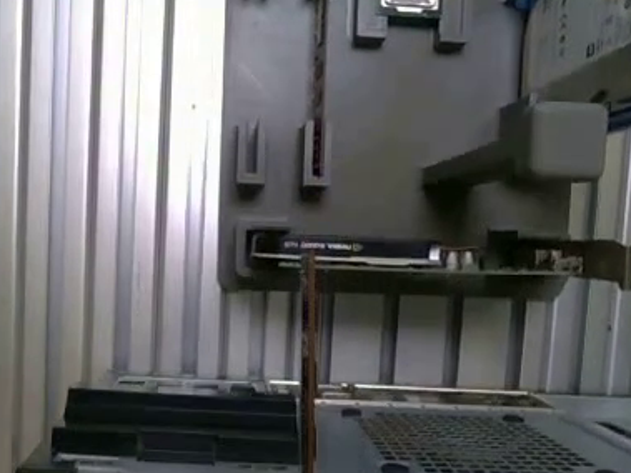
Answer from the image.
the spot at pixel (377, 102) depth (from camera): 38.9 centimeters
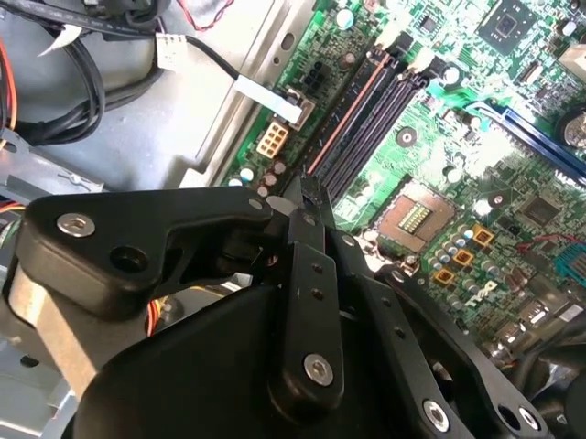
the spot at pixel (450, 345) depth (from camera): 9.5 centimeters
